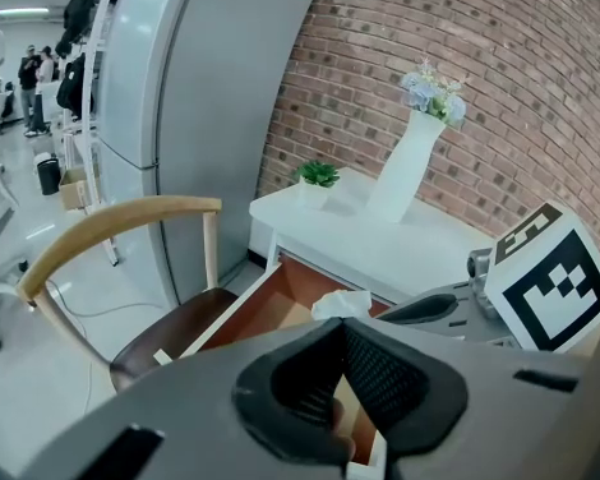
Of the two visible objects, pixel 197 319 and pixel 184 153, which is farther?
pixel 184 153

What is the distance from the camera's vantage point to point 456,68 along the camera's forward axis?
40.2cm

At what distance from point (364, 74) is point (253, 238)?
1.01m

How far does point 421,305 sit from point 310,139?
32.78 inches

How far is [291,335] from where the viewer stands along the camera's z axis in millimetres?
88

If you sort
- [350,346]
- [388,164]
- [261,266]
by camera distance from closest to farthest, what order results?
[350,346] < [388,164] < [261,266]

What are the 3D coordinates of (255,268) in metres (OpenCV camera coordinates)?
(-0.278, 0.181, 1.231)

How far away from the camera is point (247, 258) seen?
49.27 inches

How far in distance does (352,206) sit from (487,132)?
0.66 meters

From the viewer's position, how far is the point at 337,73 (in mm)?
622

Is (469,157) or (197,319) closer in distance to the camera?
(197,319)

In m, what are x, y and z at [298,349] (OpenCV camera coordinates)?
(-0.002, 0.043, 0.073)

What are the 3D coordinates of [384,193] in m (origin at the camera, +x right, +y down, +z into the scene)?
(0.181, -0.100, 0.379)

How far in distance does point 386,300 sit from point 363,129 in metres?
0.67

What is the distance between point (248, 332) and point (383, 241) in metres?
0.33

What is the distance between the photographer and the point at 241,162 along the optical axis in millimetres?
780

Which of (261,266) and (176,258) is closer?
(176,258)

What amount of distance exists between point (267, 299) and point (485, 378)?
17.55 inches

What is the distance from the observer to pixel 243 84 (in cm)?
54.9

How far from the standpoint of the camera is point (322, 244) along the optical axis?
0.27 m

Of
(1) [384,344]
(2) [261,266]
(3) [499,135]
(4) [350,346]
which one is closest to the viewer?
(1) [384,344]

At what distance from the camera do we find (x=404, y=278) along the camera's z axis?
9.51 inches

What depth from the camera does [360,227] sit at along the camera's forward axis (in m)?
0.34
